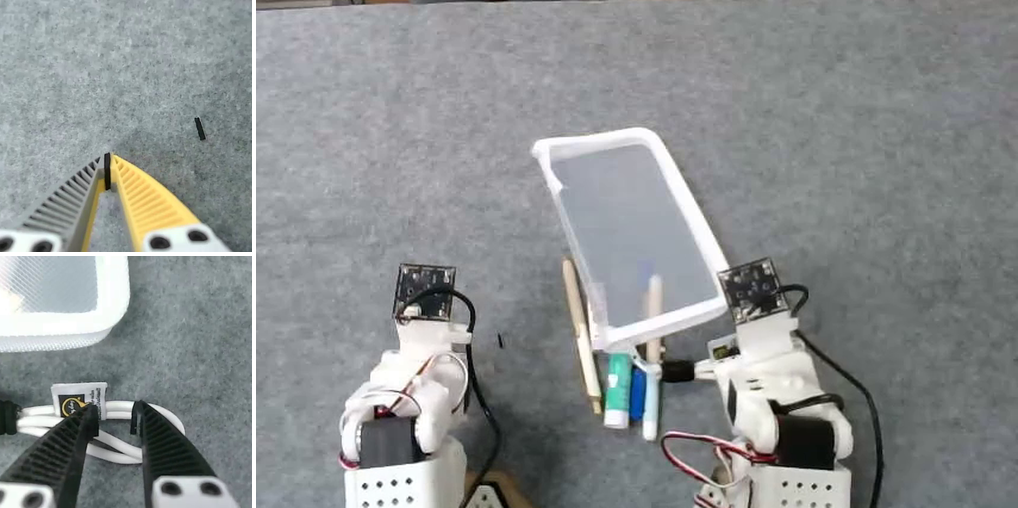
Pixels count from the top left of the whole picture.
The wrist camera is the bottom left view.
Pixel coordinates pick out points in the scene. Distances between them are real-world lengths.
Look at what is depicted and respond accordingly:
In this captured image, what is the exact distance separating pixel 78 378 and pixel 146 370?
0.041 m

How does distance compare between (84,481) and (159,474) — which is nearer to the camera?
(159,474)

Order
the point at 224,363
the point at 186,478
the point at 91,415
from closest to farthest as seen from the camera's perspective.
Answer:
the point at 186,478 → the point at 91,415 → the point at 224,363

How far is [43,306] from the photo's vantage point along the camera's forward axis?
5.25 inches

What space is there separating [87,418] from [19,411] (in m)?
0.040

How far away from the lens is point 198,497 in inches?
2.95

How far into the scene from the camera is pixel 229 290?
0.157m

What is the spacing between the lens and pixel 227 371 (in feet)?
0.503

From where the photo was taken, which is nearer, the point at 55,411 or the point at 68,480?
the point at 68,480

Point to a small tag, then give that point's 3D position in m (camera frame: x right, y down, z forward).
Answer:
(79, 399), at (-0.026, 0.010, 0.131)

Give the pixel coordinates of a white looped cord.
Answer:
[124, 453]

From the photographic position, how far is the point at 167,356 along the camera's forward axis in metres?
0.146

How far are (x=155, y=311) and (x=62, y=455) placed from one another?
0.099 meters

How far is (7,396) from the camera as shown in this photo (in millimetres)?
128

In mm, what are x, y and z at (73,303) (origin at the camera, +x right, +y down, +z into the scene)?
(-30, -46, 137)

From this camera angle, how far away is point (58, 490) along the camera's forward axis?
0.078 m

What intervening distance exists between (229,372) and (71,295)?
0.108m

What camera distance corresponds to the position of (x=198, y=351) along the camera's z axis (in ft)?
0.493

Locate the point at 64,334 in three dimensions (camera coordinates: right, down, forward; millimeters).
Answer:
(-34, -26, 130)
